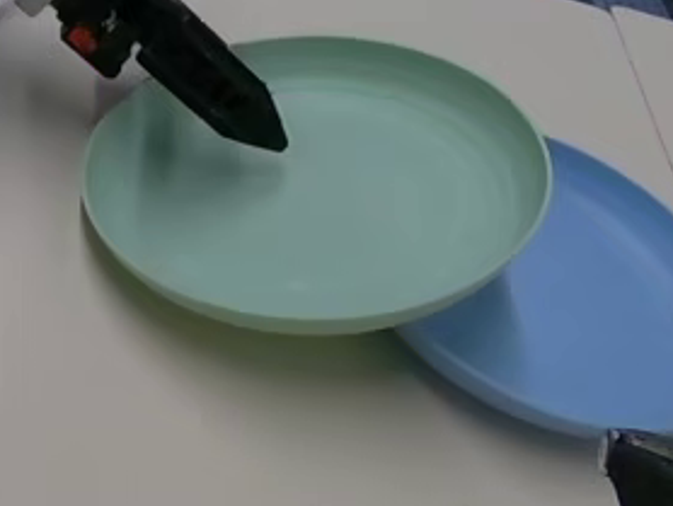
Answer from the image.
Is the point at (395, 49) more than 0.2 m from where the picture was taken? yep
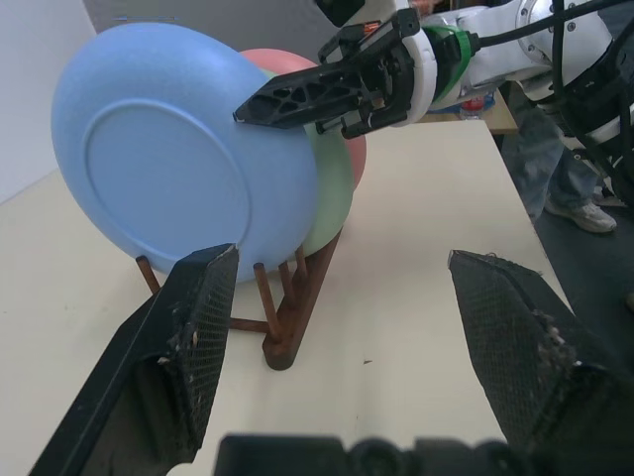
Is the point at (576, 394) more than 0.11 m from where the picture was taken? nope
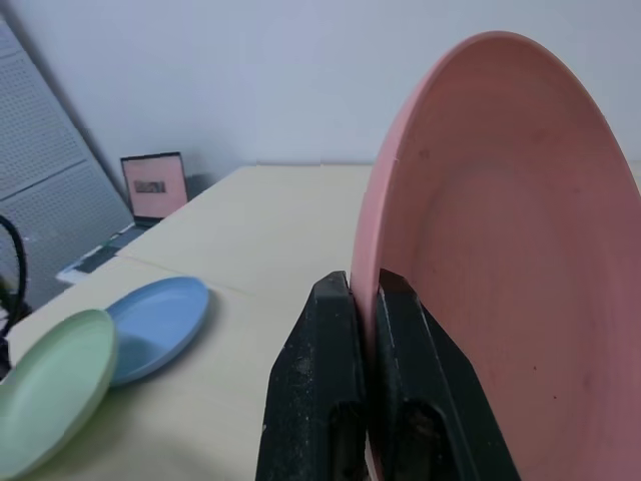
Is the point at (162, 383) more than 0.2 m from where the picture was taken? yep
